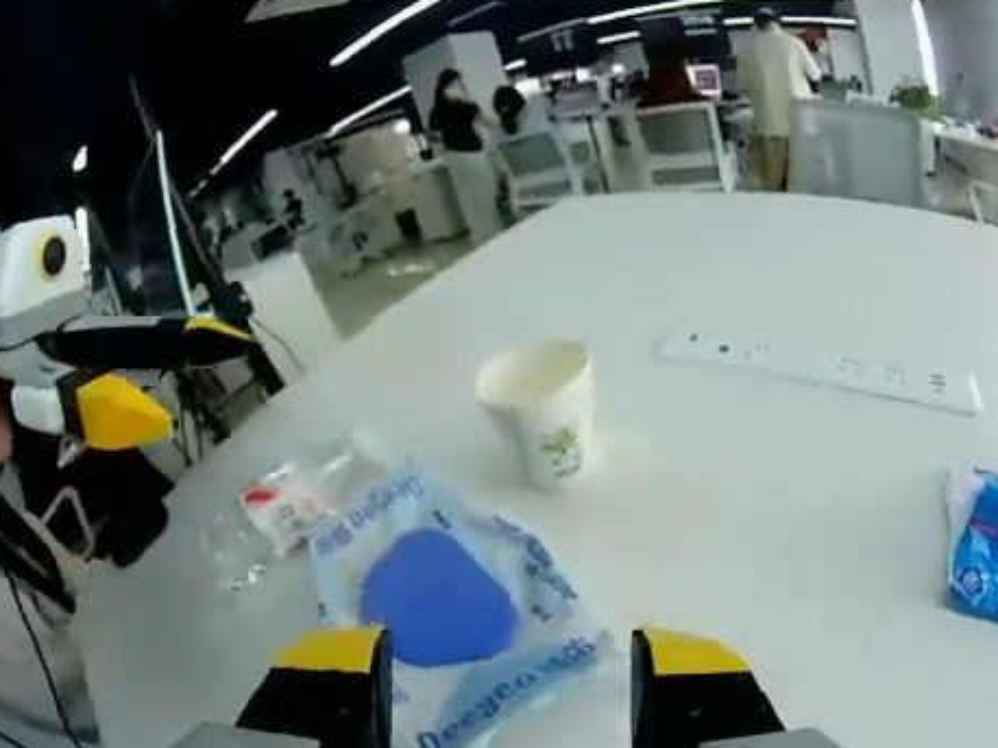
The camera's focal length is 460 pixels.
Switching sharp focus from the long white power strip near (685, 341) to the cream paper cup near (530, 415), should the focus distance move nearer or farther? Nearer
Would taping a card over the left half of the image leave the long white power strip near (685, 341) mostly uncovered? Yes
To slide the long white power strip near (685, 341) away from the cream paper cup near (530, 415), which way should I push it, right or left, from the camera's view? Right
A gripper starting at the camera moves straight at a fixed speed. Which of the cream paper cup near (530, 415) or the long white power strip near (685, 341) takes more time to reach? The long white power strip
